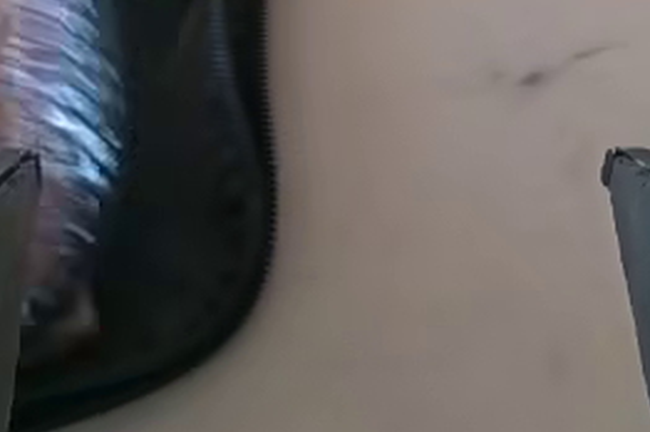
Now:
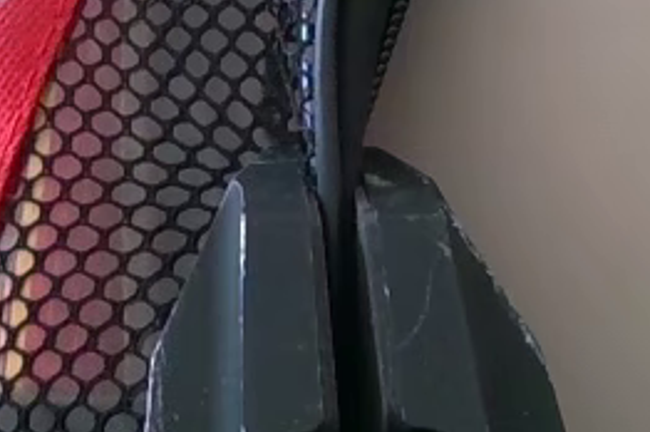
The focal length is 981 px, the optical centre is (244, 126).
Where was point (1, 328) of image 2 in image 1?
out of view
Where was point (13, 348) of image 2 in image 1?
out of view
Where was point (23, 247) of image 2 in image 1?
out of view
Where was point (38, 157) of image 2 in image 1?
out of view
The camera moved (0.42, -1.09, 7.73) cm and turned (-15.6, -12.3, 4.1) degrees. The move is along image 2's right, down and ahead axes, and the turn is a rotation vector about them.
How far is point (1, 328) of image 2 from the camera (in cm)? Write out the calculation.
In image 1: out of view, so can't triangulate
Depth: about 12.9 cm
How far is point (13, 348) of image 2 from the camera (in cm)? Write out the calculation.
In image 1: out of view, so can't triangulate
Depth: about 12.8 cm
